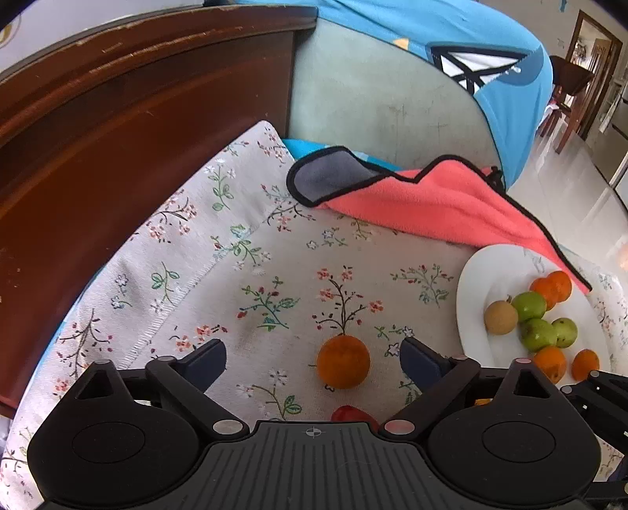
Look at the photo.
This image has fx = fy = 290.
Operator: Give the depth of the smaller orange at <344, 362> relative to the camera. (in cm) Format: JSON
Robot: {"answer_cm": 15.4}
Operator: Can you see whether point <412, 243> or the red fruit at <351, 414> is farther from the camera? Format: JSON
Robot: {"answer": "point <412, 243>"}
Operator: What is the depth value of the pink towel at <440, 200> in cm? Format: JSON
Robot: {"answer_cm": 25.0}
Operator: depth from camera for point <111, 100>
(in cm) Format: JSON
Robot: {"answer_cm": 12.0}
Operator: Of the two, point <75, 188> and the flowered cloth at <251, 275>, which one is farther back? Format: JSON
Robot: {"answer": "flowered cloth at <251, 275>"}
Operator: From this vantage point, how far off is point <124, 203> in cm? Format: JSON
Robot: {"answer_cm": 16.9}
